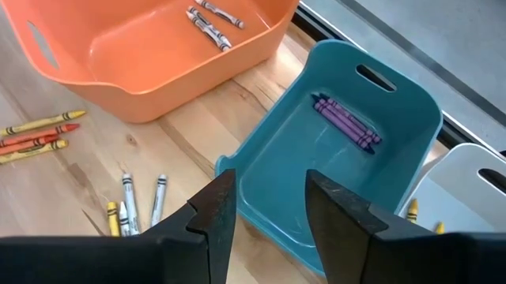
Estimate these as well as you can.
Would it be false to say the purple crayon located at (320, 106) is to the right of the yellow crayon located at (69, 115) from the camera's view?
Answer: no
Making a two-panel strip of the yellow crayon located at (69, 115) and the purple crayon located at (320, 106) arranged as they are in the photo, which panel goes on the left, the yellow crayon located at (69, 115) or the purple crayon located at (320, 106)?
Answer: the yellow crayon
